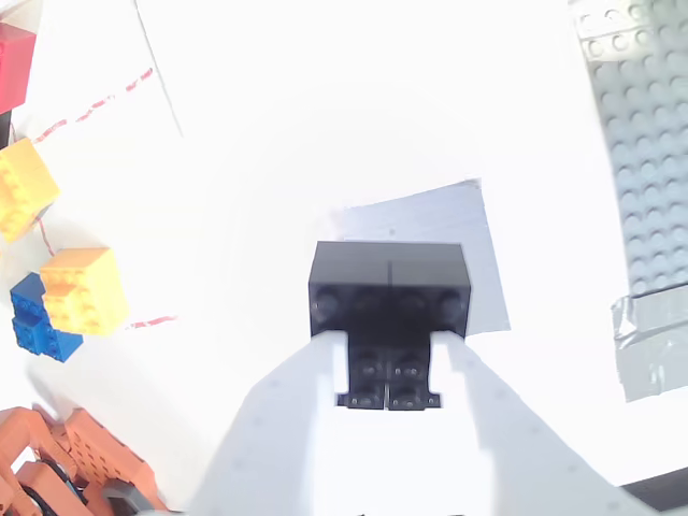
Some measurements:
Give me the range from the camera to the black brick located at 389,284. 0.118 metres
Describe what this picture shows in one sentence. A wrist-camera view of a white surface with dark studded bricks in the middle, colourful toy blocks on the left and a grey studded plate on the right.
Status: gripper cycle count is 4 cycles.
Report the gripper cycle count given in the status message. The gripper cycle count is 4 cycles.
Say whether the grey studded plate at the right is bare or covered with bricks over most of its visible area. Mostly bare
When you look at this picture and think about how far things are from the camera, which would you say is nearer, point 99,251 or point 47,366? point 99,251
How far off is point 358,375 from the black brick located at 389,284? 0.022 metres
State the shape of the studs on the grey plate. Round
